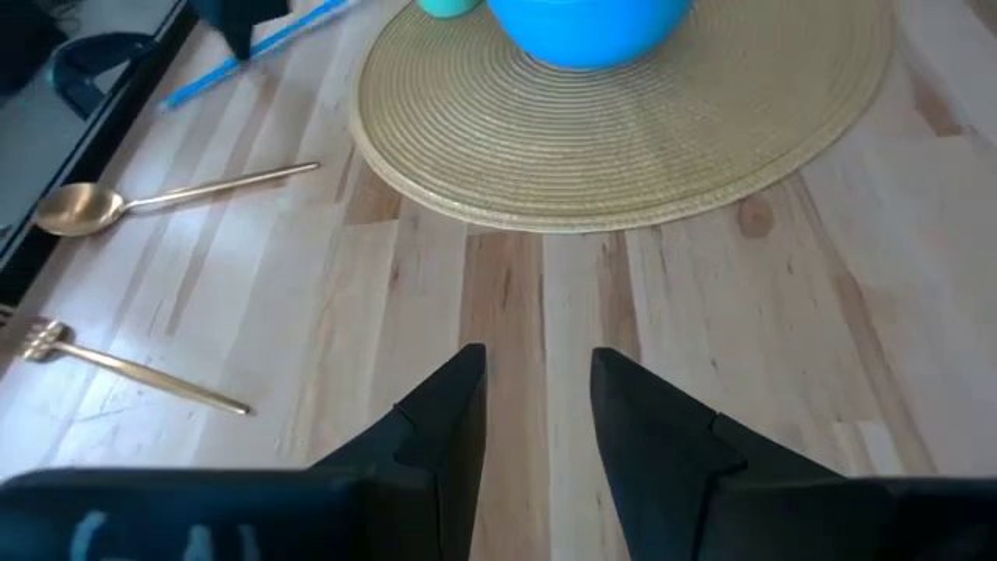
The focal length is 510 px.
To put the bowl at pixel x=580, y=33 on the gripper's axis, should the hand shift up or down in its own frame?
In the end effector's frame, pointing straight at the bowl at pixel x=580, y=33 requires the gripper to move up.
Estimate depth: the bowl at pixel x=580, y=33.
About 30.1cm from the camera.
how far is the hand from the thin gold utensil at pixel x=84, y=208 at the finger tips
Around 41.8cm to the thin gold utensil at pixel x=84, y=208.
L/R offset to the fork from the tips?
Estimate: 30.5cm to the left.
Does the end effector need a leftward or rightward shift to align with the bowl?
Right, no doubt.
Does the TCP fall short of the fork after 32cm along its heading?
no
